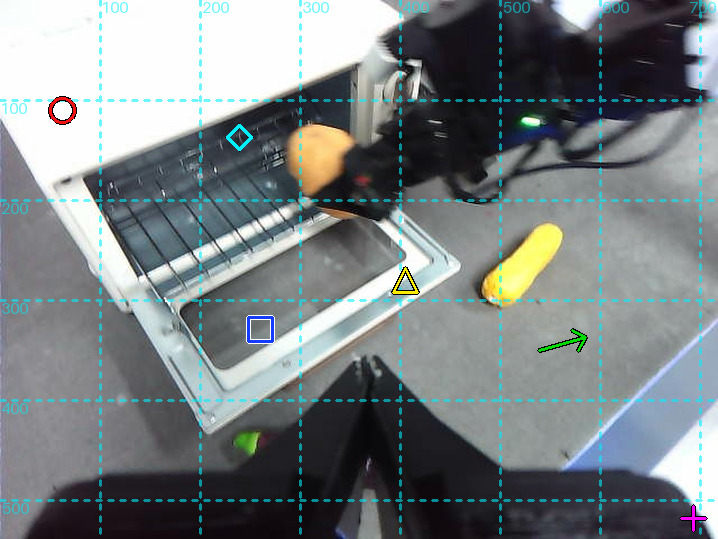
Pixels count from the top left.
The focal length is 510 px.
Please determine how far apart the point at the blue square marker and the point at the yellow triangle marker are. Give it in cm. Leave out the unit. 15.7
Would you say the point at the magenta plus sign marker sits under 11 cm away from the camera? yes
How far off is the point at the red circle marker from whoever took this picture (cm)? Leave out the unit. 39.2
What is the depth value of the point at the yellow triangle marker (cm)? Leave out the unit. 50.5
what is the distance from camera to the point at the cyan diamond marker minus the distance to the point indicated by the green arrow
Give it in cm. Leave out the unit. 9.7
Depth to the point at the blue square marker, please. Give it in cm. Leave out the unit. 52.2
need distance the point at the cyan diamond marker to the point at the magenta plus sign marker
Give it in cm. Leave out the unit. 63.0
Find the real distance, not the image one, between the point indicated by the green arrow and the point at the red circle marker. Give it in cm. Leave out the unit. 51.3
